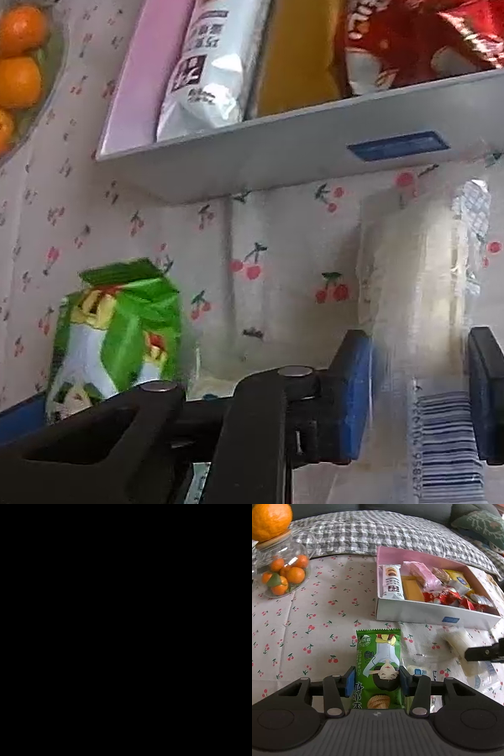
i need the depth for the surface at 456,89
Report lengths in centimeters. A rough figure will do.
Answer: Somewhere near 16 cm.
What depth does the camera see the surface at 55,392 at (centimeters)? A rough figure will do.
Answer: 23 cm, roughly.
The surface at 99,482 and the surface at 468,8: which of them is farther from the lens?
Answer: Probably the surface at 468,8.
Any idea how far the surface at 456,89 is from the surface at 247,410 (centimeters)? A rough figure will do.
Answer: 11 cm
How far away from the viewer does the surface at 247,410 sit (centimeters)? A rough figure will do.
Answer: 9 cm, roughly.
